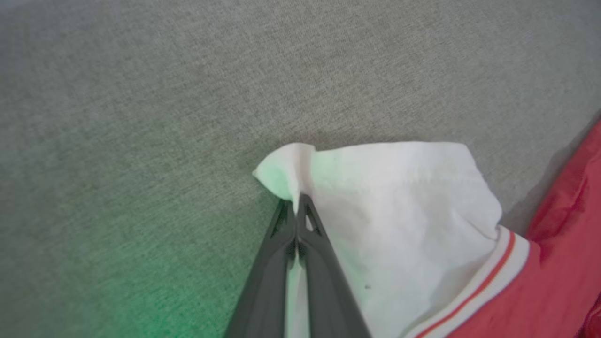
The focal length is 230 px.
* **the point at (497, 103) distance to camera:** 0.153 meters
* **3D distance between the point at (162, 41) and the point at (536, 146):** 0.246 meters
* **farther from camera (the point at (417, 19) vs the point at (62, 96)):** the point at (417, 19)
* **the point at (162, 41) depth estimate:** 0.105 meters
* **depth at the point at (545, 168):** 0.160 meters
